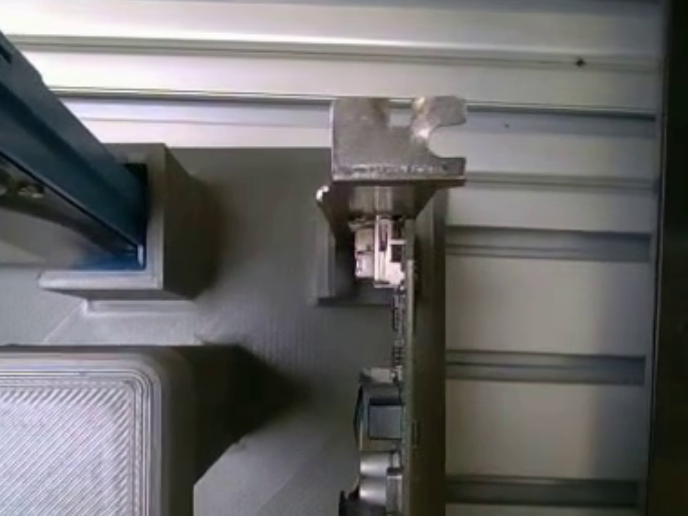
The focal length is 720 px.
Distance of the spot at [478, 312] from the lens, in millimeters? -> 223mm.
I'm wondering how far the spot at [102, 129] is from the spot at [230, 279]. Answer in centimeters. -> Roughly 6.4cm in a straight line.
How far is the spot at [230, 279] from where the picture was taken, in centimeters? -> Maybe 21.8cm.
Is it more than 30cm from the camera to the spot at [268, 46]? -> no
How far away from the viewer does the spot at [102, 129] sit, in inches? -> I'd estimate 9.0in.
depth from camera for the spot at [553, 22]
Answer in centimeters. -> That's 23.5cm.
